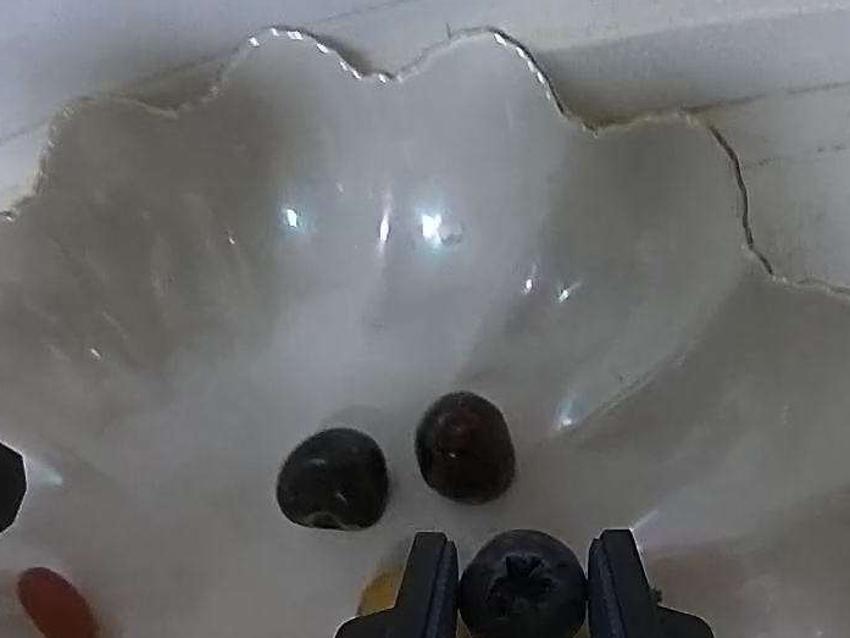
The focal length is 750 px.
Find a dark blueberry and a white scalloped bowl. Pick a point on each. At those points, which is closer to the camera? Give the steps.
Dark blueberry: at (331, 484), depth: about 18.2 cm
White scalloped bowl: at (277, 259), depth: about 21.8 cm
Compare the depths: 18.2 < 21.8
Closer: dark blueberry
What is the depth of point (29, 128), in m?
0.202
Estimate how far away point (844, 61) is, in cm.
26.5
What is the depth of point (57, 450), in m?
0.203
